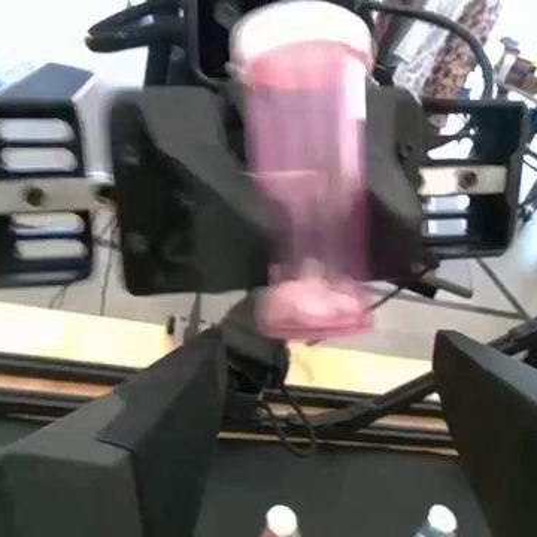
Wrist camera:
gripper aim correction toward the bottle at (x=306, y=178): 1 cm to the left; 4 cm up
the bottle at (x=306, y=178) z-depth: 9 cm
